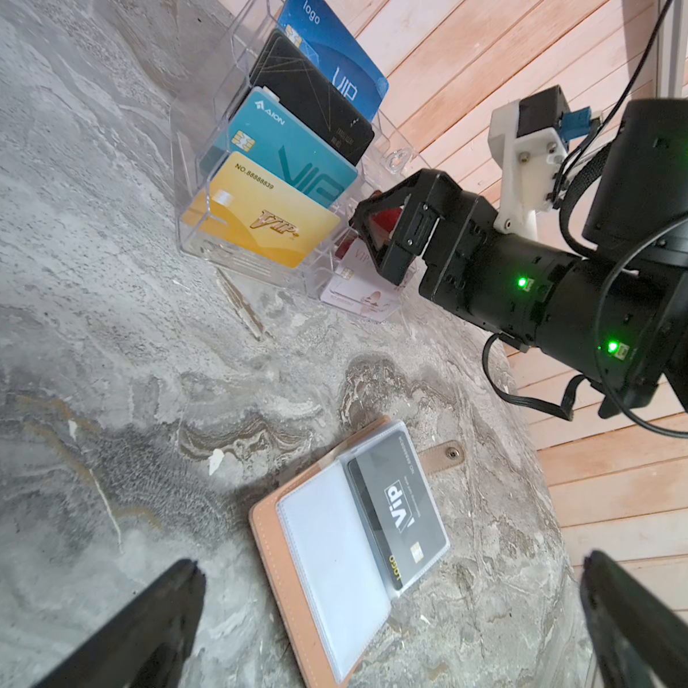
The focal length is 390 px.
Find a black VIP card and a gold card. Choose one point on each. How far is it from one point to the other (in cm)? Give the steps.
Black VIP card: at (283, 70), depth ≈ 20.1 cm
Gold card: at (260, 213), depth ≈ 23.8 cm
Gap in the image plane ≈ 6.2 cm
Depth gap = 23.8 - 20.1 = 3.7 cm
Total distance = √(gap in the image plane² + depth gap²) = √(6.2² + 3.7²) = 7.2 cm
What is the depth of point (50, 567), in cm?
13.7
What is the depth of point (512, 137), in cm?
25.3
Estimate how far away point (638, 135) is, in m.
0.168
